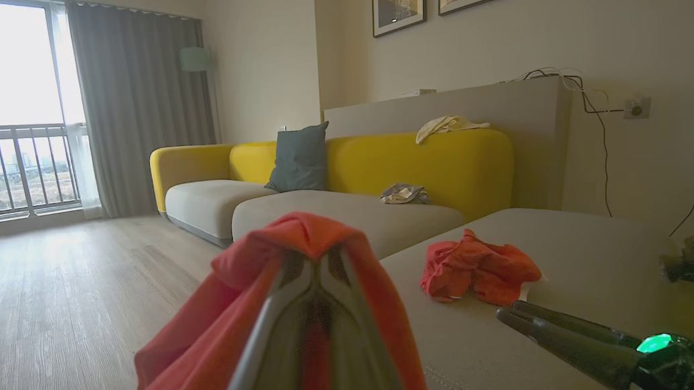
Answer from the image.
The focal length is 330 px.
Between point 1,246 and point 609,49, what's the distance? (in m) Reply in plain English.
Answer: I'd say 3.95 m.
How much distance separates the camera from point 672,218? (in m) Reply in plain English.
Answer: Looks like 1.38 m.
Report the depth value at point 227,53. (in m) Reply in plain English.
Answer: The depth is 3.22 m.
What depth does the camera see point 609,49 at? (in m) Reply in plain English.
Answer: It's 1.44 m away.
